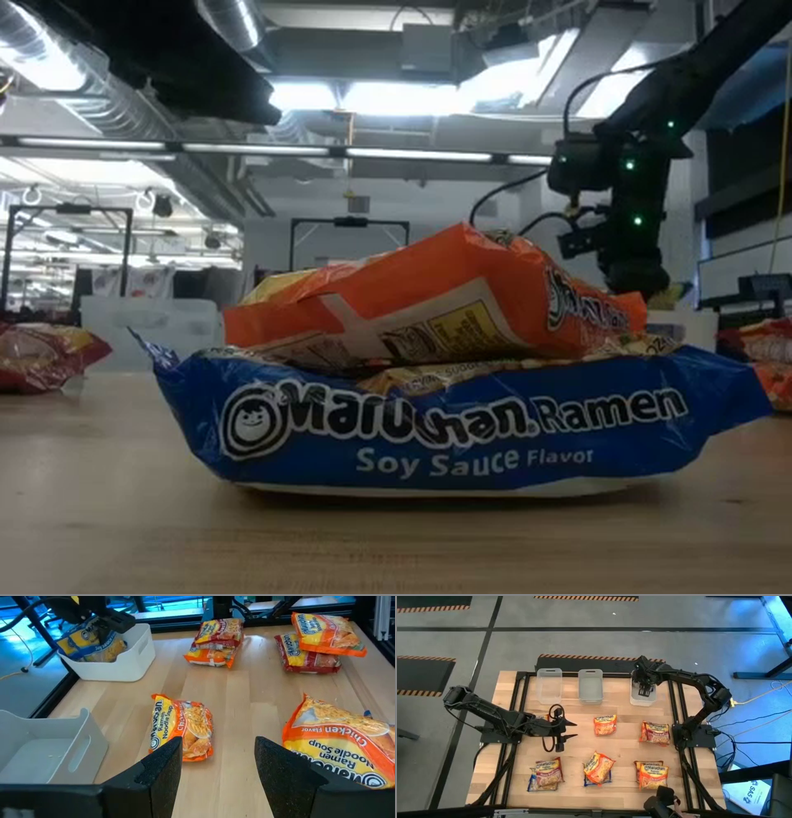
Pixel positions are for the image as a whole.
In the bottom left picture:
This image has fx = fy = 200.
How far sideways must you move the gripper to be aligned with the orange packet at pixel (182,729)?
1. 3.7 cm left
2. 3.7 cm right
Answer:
1
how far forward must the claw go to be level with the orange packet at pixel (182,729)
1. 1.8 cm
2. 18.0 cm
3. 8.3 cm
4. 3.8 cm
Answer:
2
